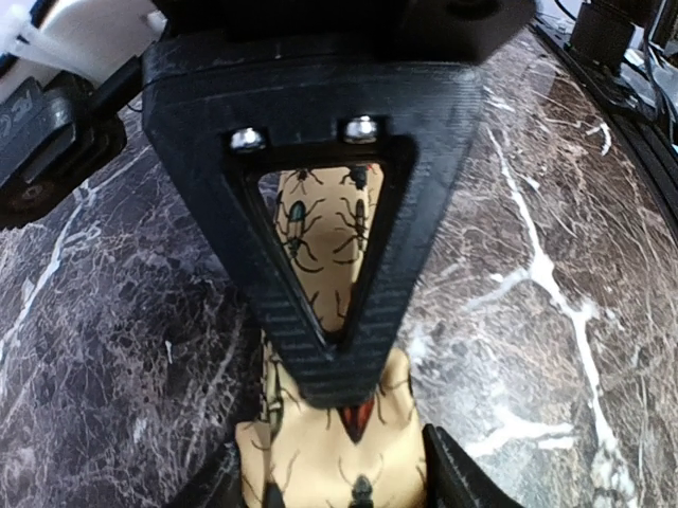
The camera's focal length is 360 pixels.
1. So how far is the spot at pixel 109,23 from the spot at pixel 605,229? Give it in inches.
8.6 inches
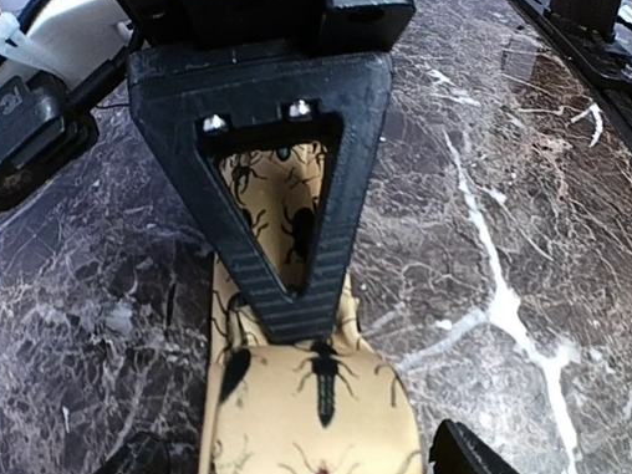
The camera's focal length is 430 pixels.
2. So how far is the spot at pixel 253,378 from the spot at pixel 126,378? Give it in inches.
2.3 inches
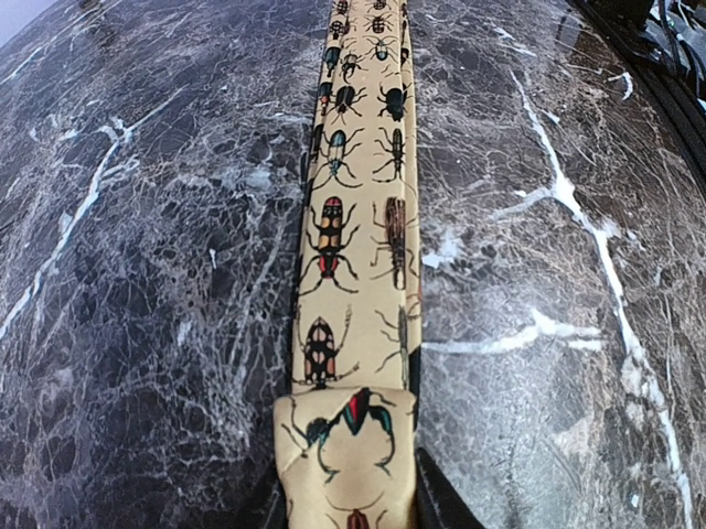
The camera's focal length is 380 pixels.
3. So how far is the spot at pixel 461,410 from the spot at pixel 368,433? Give it in inches.
1.5 inches
